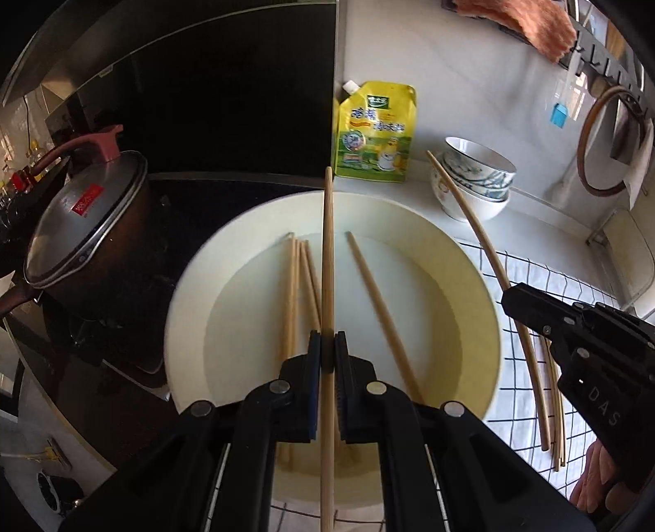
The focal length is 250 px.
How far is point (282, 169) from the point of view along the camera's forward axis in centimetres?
40.3

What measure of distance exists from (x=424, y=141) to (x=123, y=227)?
0.45 metres

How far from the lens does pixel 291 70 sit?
0.26 meters

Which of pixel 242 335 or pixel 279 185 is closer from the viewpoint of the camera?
pixel 242 335

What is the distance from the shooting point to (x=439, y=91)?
302 millimetres

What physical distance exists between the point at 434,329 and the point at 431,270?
7.1cm

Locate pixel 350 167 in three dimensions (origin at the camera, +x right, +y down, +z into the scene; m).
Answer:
(0.039, -0.171, 0.413)

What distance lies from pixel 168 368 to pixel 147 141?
0.47 m

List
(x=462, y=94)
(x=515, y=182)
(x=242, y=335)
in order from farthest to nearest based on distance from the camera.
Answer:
(x=515, y=182) > (x=462, y=94) > (x=242, y=335)

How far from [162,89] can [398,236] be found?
45.2cm

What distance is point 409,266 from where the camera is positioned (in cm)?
28.4

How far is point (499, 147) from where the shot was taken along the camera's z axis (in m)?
0.34

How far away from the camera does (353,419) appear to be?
0.07 meters

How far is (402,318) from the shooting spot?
0.25 metres

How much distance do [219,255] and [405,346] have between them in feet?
0.68

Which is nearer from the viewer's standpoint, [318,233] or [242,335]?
[242,335]

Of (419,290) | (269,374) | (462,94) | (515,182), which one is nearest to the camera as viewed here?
(269,374)

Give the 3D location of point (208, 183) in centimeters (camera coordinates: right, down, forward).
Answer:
(-22.3, -15.6, 42.0)

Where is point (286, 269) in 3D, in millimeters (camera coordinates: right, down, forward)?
(-45, 3, 274)

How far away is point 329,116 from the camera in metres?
0.31

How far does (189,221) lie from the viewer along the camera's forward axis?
294 mm

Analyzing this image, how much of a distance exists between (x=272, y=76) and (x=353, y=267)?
0.927 ft

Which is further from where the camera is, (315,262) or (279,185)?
(279,185)
